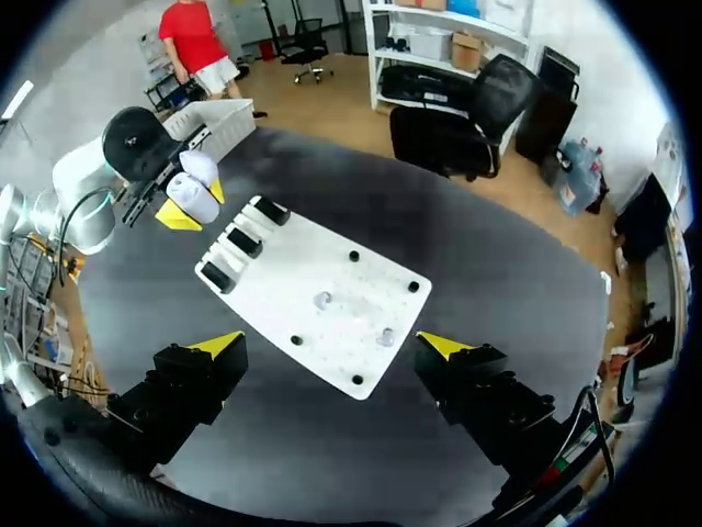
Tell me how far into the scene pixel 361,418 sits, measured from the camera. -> 0.21 meters
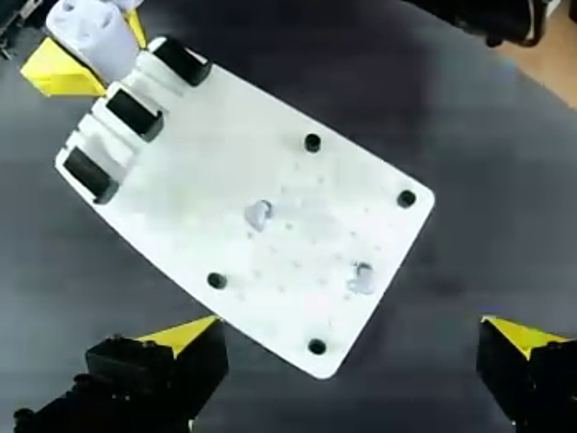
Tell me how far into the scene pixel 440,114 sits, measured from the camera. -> 0.27 meters
